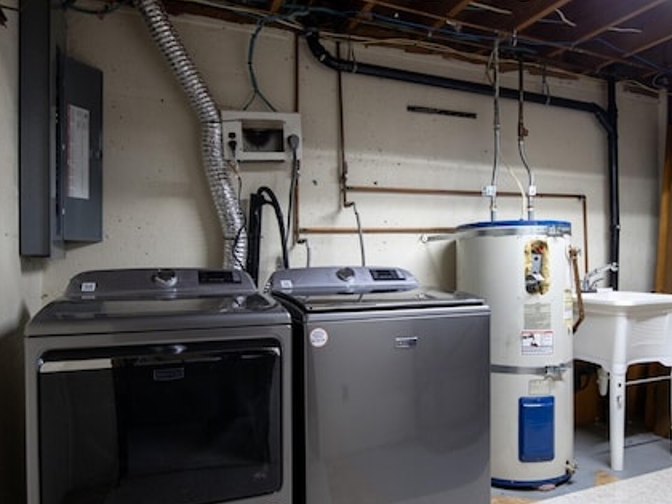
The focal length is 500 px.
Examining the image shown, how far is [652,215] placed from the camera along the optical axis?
3.43 m

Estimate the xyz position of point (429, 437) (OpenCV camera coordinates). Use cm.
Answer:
(33, 65, 168)

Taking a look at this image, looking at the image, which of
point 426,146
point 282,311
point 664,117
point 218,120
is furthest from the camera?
point 664,117

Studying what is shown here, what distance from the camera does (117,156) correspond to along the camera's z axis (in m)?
2.37

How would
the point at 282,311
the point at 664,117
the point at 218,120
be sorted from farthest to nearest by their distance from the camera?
the point at 664,117 > the point at 218,120 > the point at 282,311

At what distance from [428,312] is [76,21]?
2.01 metres

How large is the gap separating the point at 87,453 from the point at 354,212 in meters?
1.70

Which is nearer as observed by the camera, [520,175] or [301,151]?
[301,151]

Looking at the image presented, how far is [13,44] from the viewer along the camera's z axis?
182cm

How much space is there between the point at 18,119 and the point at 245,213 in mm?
957

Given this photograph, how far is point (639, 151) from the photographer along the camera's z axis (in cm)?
342

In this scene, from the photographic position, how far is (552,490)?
229 cm

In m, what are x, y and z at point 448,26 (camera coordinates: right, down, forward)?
(0.61, -1.19, 2.67)

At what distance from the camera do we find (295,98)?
262 cm

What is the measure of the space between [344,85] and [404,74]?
345 millimetres

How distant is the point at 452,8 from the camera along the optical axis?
243 cm

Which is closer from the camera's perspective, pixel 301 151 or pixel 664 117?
pixel 301 151

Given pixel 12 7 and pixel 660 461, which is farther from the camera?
pixel 660 461

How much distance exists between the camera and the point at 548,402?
229cm

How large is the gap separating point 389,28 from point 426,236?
1.11 meters

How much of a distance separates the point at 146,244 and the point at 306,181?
0.83 m

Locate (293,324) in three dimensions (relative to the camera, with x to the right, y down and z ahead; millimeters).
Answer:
(-136, 243, 1655)

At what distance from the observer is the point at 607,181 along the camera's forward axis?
3.28 m
